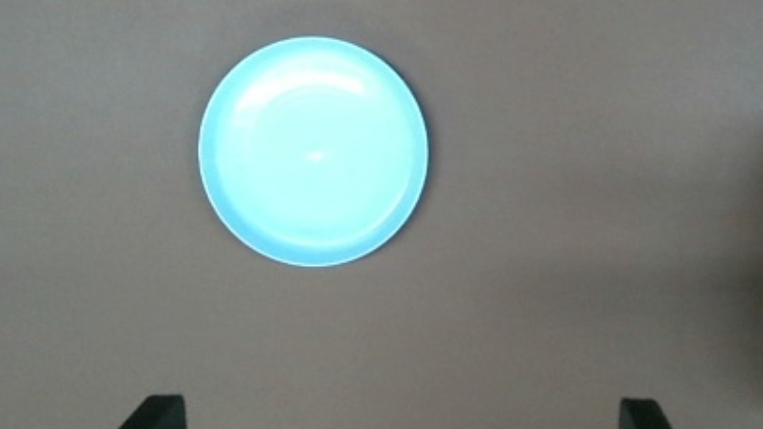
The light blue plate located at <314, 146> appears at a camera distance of 60.5 centimeters.
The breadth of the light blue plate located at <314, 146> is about 18.6 centimeters.
